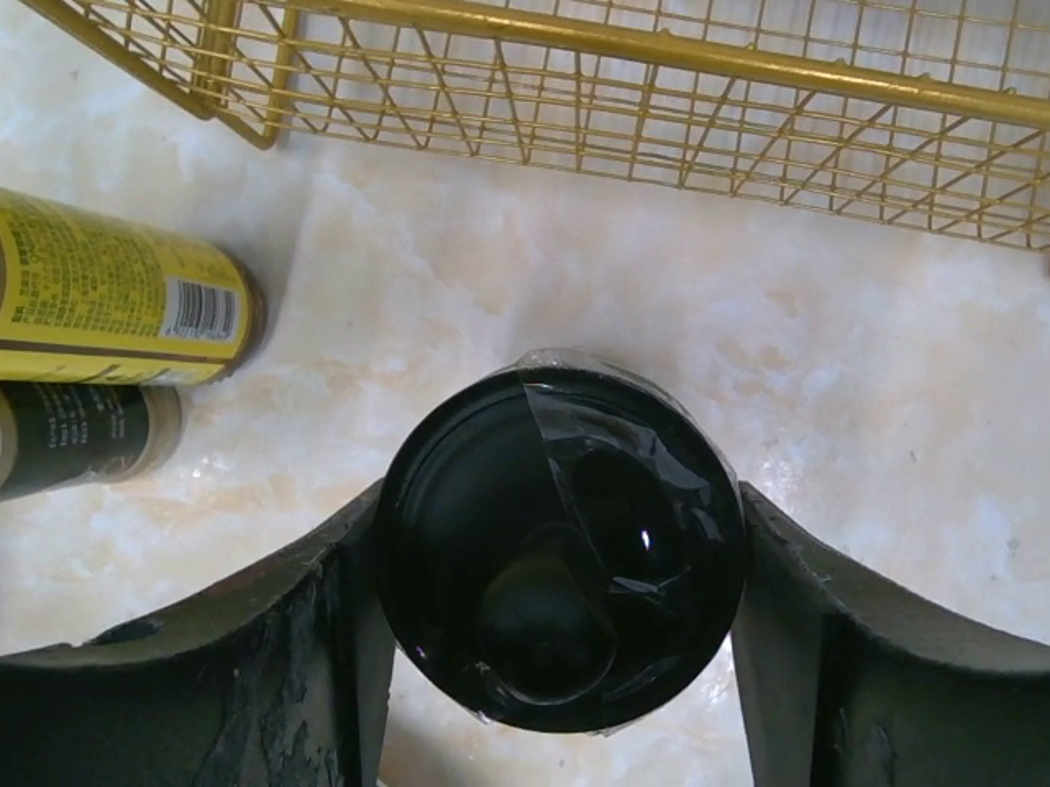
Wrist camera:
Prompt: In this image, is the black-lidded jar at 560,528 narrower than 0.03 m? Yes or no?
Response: no

